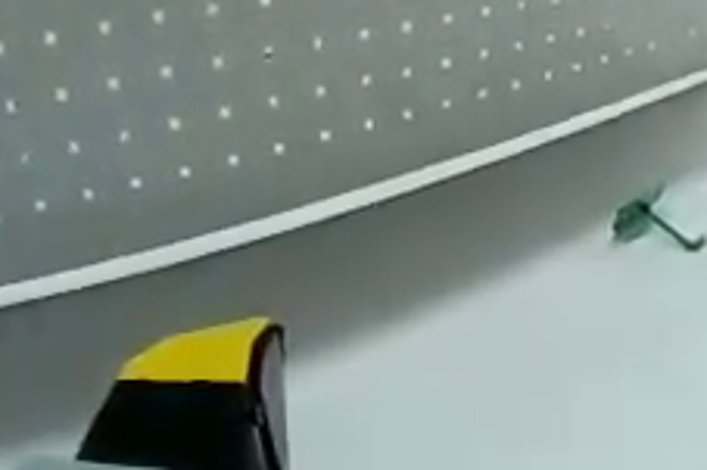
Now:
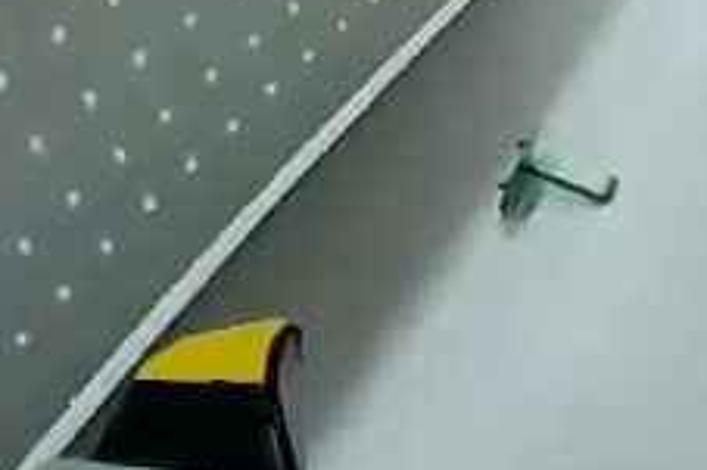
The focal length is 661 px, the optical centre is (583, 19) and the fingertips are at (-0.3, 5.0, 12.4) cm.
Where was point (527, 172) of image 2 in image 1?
[643, 210]
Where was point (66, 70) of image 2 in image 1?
[261, 27]
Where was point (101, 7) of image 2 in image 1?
out of view
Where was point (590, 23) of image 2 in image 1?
out of view
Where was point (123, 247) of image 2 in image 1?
[248, 166]
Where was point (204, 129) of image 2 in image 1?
[349, 117]
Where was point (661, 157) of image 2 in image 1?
out of view
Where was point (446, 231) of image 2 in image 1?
[561, 231]
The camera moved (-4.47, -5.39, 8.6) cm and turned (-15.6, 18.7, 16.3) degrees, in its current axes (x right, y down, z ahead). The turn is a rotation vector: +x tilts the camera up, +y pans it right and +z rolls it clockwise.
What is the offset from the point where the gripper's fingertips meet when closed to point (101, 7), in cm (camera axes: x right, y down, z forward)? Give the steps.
Same point in image 1: out of view, so can't triangulate
Estimated depth ≈ 17.6 cm
Right of the camera ≈ -15.9 cm
Down from the camera ≈ -0.4 cm
Offset = (right, down, depth) - fingertips = (-15.9, -0.4, 17.6) - (-0.3, 5.0, 12.4) = (-15.6, -5.4, 5.2) cm
Between the fingers? no
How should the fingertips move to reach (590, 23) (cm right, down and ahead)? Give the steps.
Same point in image 1: out of view, so can't triangulate
Estimated depth ≈ 38.9 cm
Right of the camera = (x - centre x) * depth / focal length = (590 - 583) * 38.9 / 661 = 0.4 cm
Down from the camera = (y - centre y) * depth / focal length = (23 - 19) * 38.9 / 661 = 0.2 cm
Offset = (right, down, depth) - fingertips = (0.4, 0.2, 38.9) - (-0.3, 5.0, 12.4) = (0.7, -4.8, 26.5) cm
Between the fingers? no
